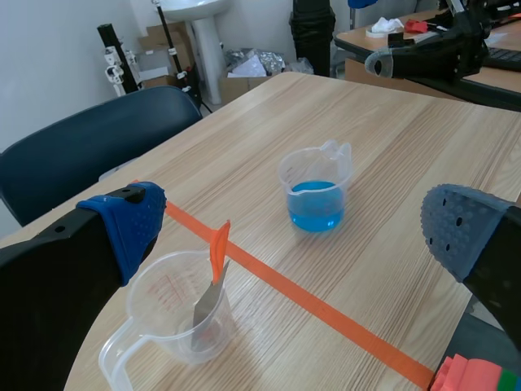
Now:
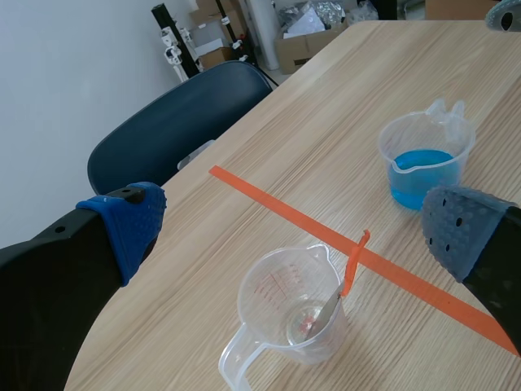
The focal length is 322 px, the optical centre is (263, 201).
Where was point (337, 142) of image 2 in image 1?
[252, 170]
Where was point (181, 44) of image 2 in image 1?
[125, 65]
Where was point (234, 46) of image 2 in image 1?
[179, 76]
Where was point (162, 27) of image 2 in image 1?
[106, 45]
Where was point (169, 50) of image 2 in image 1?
[111, 69]
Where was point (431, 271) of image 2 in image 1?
[313, 283]
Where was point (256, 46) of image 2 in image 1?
[202, 80]
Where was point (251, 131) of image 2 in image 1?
[176, 152]
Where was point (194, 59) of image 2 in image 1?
[137, 82]
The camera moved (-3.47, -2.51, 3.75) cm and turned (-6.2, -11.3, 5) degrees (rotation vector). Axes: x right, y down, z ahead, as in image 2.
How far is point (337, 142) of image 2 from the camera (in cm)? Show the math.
Same point in image 1: (252, 170)
Lens distortion: small
With the camera's turn undone = (252, 170) rotated by (6.2, 11.3, -5) degrees = (312, 132)
Parallax in x = 312 - 337 = -25 px
Pixels from centre = 312 - 263 = 49 px
Depth = (focal length · move right - pixels from centre · move ahead) / parallax = (322 · (-3.47) - 49 · 3.75) / (-25) = (-1117.34 - 183.75) / (-25) = -1301.09 / (-25) = 52.0 cm
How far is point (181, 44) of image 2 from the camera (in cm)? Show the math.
Same point in image 1: (125, 65)
Lens distortion: small
With the camera's turn undone = (125, 65) rotated by (6.2, 11.3, -5) degrees = (178, 42)
Parallax in x = 178 - 181 = -3 px, too small to triangulate
Depth ≈ 179.7 cm
